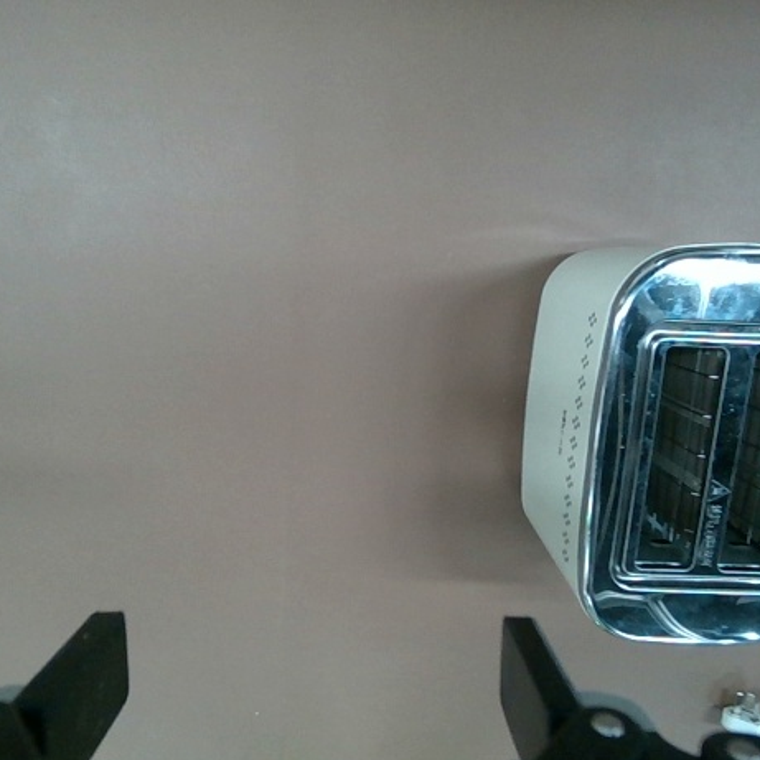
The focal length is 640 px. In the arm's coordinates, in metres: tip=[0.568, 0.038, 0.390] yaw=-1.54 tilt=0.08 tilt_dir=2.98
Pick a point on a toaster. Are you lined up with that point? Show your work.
Toaster: at (696, 371)
Where the gripper would land: (351, 380)
Offset right in the picture ≈ 0.210 m
Offset up in the picture ≈ 0.031 m
Picture right, in the arm's axes = (cos(yaw), sin(yaw)) = (cos(-1.54), sin(-1.54)) = (0.031, -1.000)
Picture up, in the arm's axes = (-sin(yaw), cos(yaw)) = (1.000, 0.031)
Move = offset right × picture right + offset up × picture up = 0.210 × (0.031, -1.000) + 0.031 × (1.000, 0.031) = (0.038, -0.209) m
New position = tip + move = (0.568, 0.038) + (0.038, -0.209) = (0.606, -0.171) m
Length of the move = √(0.038² + (-0.209)²) = 0.212 m
Lined up (within 0.02 m)? 0.212 ≥ 0.02, so no
